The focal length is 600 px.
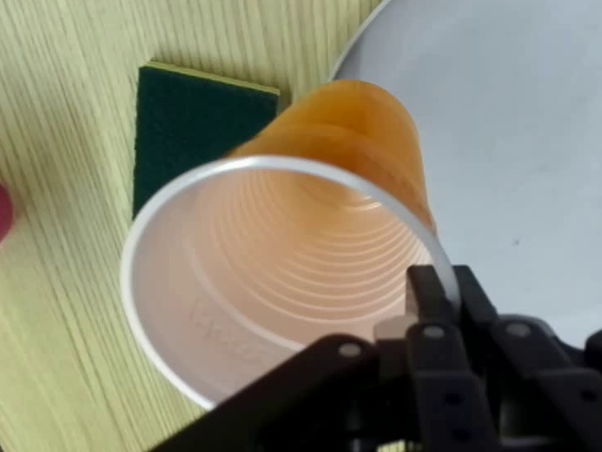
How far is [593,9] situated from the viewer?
0.911 feet

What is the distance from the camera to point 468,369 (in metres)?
0.11

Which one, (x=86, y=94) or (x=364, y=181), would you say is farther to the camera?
(x=86, y=94)

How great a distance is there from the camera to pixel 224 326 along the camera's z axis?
0.614 feet

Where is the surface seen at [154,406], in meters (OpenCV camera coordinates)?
(-0.108, 0.133, 0.447)

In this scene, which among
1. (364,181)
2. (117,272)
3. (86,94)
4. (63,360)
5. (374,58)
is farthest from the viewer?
(63,360)

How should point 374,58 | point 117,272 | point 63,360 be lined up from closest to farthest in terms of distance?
point 374,58
point 117,272
point 63,360

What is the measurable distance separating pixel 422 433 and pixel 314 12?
24.8 cm

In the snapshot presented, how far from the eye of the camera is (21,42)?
0.32 m

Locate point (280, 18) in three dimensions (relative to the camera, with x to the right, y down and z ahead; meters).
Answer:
(-0.010, -0.101, 0.300)

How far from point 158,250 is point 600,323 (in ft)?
1.00

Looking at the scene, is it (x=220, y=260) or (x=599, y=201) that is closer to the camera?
(x=220, y=260)

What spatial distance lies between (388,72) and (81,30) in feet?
0.51

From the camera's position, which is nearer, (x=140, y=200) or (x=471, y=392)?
(x=471, y=392)

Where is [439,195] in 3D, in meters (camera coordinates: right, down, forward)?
(0.078, -0.017, 0.335)

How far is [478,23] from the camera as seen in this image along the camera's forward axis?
0.942 feet

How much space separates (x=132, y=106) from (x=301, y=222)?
0.470 ft

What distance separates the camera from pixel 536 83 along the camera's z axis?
29.8 cm

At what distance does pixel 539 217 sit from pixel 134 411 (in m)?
0.32

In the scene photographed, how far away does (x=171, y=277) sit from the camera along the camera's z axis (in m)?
0.17

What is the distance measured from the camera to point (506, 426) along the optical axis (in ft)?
0.39

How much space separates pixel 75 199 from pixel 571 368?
320mm

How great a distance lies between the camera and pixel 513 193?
12.97 inches
